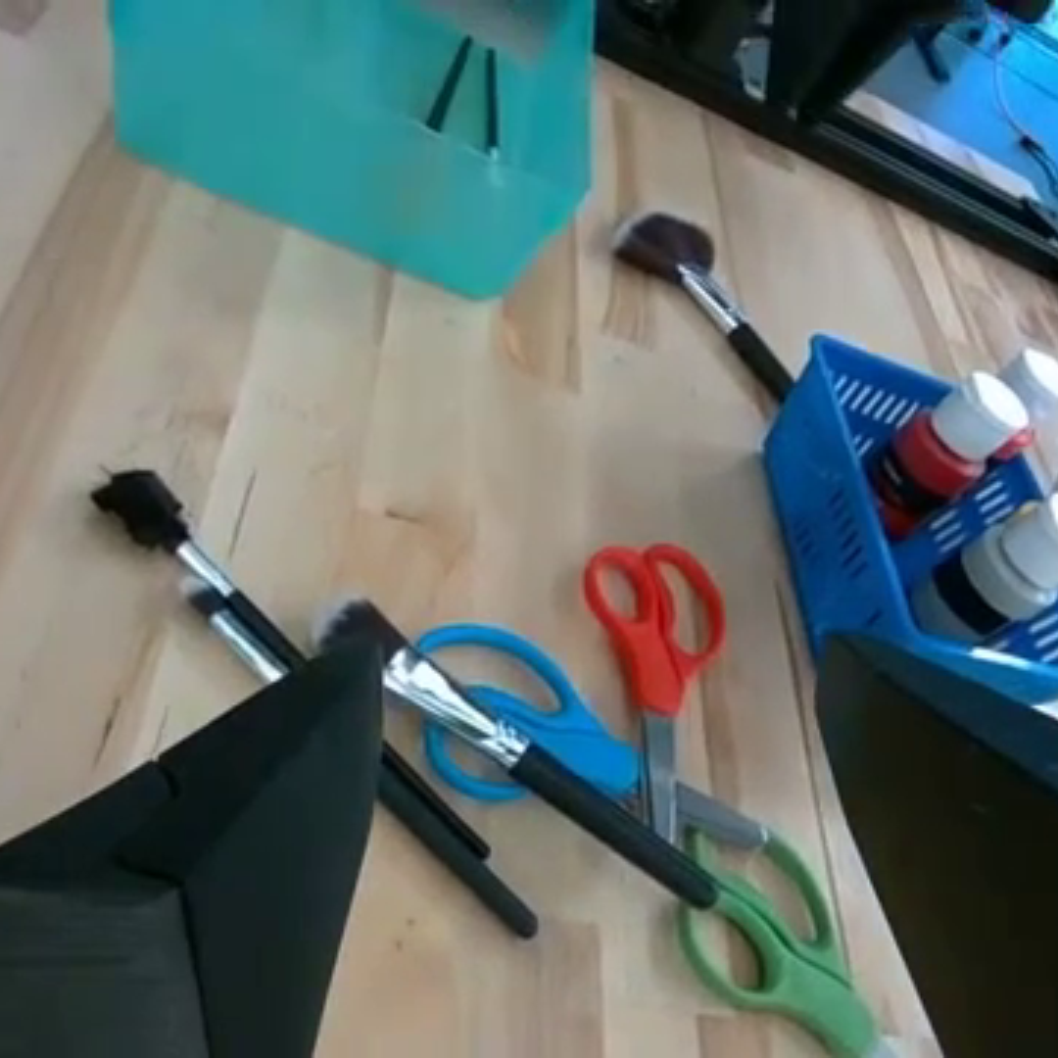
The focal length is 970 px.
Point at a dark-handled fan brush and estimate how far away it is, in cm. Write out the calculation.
Pixel: (677, 877)
Edge pixels: (326, 613), (713, 880)
Apparent size = sqrt((713 - 326)^2 + (880 - 613)^2) = 470 px
Physical size ≈ 13.3 cm
Distance = focal length * physical size / apparent size = 970 * 13.3 / 470 = 27.4 cm
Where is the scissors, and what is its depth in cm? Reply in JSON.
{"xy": [659, 665], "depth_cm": 32.7}
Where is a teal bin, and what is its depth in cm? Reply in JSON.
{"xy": [274, 89], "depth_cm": 34.1}
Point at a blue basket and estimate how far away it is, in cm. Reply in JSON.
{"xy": [1050, 659], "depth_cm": 37.4}
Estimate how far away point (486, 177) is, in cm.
36.4
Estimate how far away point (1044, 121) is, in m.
3.803
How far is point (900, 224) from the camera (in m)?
0.679
